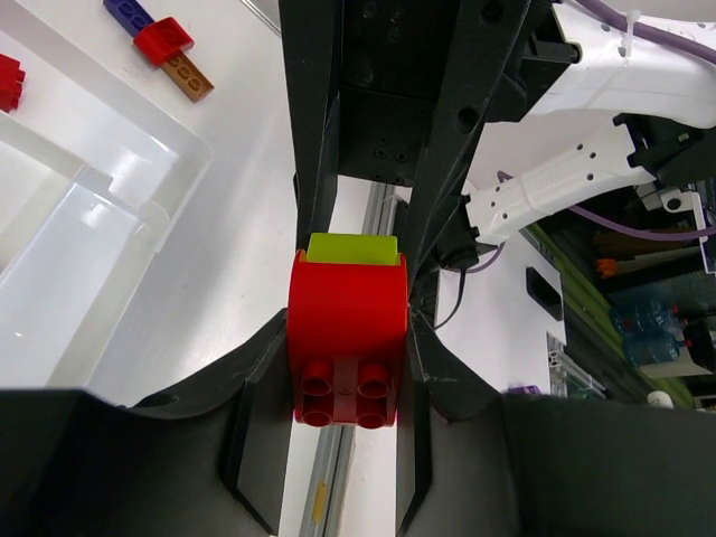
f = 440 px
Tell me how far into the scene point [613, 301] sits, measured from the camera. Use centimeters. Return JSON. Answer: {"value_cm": 406.5}
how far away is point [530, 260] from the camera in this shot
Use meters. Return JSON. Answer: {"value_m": 1.016}
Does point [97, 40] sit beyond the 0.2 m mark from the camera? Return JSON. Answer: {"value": true}
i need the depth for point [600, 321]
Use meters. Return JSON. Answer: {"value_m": 3.750}
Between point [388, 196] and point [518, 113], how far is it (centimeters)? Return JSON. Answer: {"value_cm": 43.3}
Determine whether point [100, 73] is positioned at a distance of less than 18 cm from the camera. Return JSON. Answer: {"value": false}
